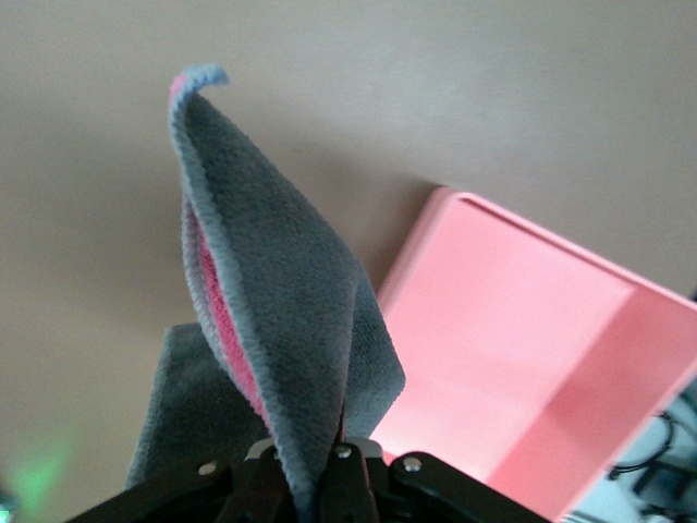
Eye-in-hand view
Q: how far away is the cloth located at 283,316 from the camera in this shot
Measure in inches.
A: 4.6 inches
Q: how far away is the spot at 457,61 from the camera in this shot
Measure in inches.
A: 14.1 inches
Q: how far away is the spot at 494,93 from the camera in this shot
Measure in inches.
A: 14.3 inches
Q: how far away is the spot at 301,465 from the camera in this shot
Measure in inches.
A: 4.3 inches
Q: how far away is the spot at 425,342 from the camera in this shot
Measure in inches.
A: 17.3 inches
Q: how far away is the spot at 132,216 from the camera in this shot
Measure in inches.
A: 16.4 inches
